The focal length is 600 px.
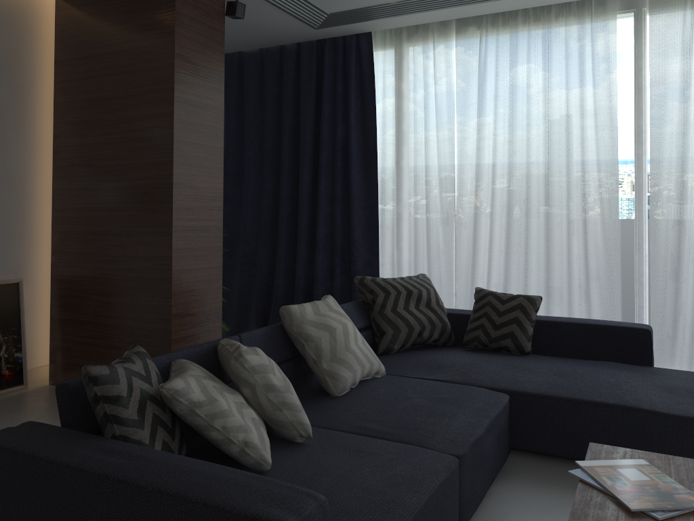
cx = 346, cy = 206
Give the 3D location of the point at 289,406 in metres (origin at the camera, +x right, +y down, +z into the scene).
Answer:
(-0.20, 0.68, 2.04)

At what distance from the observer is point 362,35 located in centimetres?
474

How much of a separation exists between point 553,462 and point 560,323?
0.98m

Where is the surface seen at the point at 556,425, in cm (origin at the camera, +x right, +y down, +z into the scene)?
(94, 98, 268)

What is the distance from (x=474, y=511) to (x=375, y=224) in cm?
272

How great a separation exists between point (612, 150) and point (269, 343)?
105 inches

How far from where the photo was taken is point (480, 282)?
4.36 metres

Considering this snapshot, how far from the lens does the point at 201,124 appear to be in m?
3.68

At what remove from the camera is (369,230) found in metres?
4.70

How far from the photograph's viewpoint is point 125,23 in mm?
3655

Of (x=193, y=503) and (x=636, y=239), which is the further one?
(x=636, y=239)

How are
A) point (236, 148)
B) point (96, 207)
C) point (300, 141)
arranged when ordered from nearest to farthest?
point (96, 207) → point (300, 141) → point (236, 148)

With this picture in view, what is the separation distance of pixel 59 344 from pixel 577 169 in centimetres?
362

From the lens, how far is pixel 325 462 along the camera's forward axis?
1.88m

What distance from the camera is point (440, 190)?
4487 millimetres

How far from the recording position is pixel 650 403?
257 centimetres

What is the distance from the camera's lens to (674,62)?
3.80m

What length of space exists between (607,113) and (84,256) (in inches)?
139

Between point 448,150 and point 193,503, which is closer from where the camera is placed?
point 193,503

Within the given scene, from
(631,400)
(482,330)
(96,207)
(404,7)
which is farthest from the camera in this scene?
(404,7)

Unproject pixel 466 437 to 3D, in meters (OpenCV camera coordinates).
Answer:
(0.44, 0.84, 2.18)

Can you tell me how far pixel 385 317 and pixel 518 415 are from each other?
968 mm

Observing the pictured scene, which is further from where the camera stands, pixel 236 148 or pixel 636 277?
pixel 236 148
